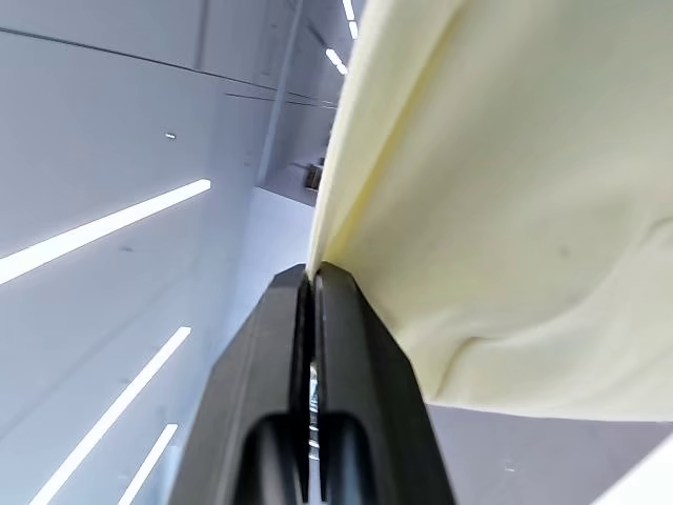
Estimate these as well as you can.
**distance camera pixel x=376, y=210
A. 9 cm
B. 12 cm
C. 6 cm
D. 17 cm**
A

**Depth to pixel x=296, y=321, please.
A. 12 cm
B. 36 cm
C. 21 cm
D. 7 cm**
D

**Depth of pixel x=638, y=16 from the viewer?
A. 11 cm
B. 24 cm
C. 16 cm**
A

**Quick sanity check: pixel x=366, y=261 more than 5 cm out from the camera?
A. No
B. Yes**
B

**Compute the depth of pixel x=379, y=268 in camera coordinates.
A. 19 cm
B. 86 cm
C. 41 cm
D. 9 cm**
D

